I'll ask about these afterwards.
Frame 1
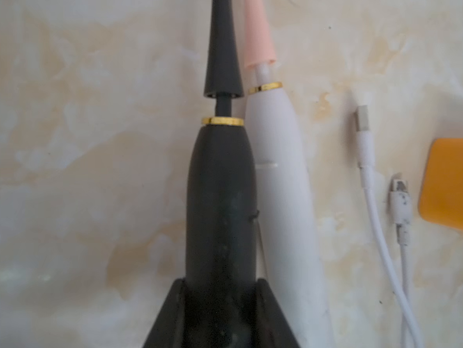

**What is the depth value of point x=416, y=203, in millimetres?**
165

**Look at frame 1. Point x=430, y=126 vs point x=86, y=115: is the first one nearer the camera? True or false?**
false

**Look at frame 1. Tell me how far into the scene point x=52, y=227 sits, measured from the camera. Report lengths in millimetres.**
95

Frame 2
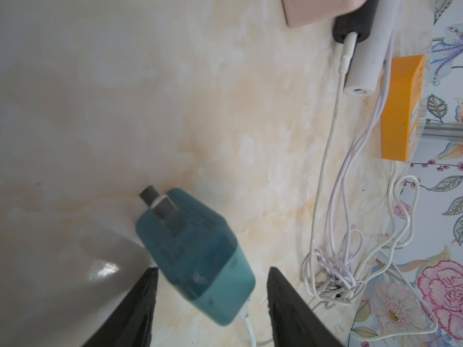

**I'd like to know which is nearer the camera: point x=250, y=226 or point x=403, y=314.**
point x=250, y=226

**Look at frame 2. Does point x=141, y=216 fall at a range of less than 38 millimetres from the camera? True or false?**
false

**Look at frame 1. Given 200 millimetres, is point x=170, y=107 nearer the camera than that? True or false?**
true

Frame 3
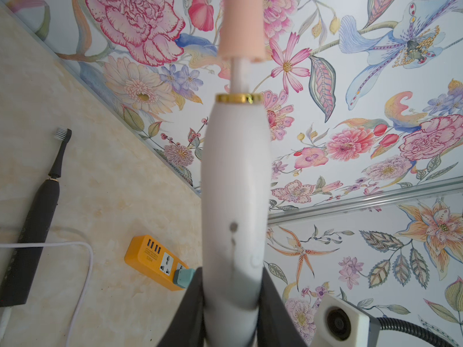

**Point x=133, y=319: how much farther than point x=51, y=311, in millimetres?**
98

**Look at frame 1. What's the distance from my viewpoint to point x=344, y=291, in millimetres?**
149

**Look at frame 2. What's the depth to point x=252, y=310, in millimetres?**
179

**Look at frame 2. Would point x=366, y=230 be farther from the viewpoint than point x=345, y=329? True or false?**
false

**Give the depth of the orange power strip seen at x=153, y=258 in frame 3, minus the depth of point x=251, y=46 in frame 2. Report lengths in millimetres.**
269

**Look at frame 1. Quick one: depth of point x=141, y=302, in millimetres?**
109

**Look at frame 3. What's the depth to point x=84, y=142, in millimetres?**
333

